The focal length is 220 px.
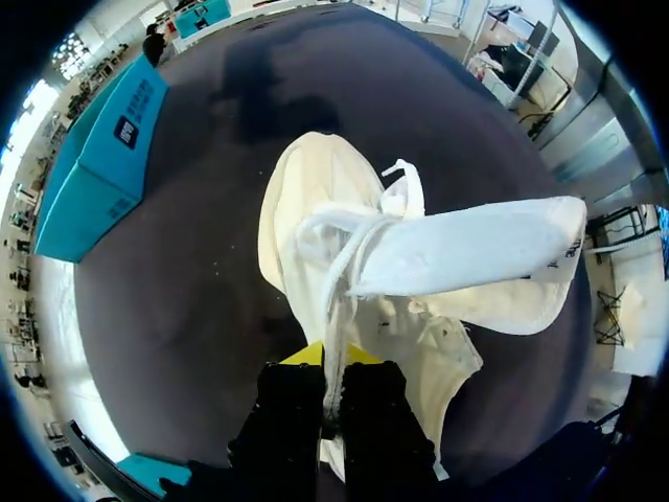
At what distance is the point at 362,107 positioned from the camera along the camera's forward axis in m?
0.245

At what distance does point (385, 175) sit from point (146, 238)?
31.7cm

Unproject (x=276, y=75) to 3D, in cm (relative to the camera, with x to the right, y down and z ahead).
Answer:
(-9.4, -30.1, 26.9)

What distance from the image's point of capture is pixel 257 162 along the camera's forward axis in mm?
234

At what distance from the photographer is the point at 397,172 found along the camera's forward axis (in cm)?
22.3

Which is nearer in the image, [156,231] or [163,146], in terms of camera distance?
[156,231]

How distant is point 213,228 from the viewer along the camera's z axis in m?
0.221

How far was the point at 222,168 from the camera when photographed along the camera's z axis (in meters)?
0.235

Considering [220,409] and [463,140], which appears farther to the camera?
[463,140]

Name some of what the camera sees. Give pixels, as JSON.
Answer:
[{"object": "tongue", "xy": [469, 252]}, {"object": "laces", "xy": [336, 224]}]

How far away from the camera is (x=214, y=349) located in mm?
196

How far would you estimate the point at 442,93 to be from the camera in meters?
0.251

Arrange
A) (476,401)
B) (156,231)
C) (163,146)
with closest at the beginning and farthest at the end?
1. (476,401)
2. (156,231)
3. (163,146)

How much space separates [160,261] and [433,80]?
49.9cm

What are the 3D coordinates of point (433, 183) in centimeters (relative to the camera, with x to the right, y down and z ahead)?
(11.3, -8.1, 22.0)

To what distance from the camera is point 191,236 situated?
0.221 metres

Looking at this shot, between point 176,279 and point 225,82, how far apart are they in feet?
1.169

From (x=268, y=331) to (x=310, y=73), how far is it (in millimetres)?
373
